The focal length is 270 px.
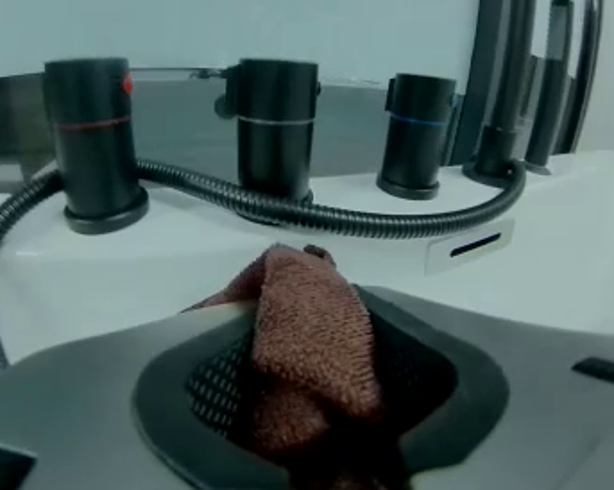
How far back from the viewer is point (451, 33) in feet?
1.854

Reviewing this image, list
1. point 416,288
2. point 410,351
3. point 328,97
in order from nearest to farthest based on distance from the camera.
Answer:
1. point 410,351
2. point 416,288
3. point 328,97

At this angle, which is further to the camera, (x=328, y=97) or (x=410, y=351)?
(x=328, y=97)

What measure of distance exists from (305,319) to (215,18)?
0.608 meters

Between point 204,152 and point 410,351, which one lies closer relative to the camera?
point 410,351

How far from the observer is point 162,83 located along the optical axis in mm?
483

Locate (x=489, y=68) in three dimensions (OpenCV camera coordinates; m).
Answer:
(0.585, -0.514, 0.620)

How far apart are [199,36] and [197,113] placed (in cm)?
18.1

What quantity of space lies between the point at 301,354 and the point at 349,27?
687 millimetres

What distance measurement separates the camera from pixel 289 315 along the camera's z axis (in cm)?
9.0

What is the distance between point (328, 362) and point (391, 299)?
0.035 meters

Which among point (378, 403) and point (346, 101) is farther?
point (346, 101)

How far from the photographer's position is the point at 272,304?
0.092 meters

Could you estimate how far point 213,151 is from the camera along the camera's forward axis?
2.072 ft

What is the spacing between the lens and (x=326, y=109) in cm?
62.8

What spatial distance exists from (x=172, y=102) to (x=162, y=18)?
191mm

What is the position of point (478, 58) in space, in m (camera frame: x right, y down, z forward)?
(0.558, -0.557, 0.624)

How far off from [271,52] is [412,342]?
620 millimetres

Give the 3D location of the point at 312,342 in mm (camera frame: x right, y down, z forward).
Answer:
(2, 29, 83)

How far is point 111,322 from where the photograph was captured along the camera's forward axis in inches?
4.77

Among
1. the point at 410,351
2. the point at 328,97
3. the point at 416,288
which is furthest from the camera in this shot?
the point at 328,97

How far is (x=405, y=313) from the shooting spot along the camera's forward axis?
0.090 meters

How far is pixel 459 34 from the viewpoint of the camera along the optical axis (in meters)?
0.574
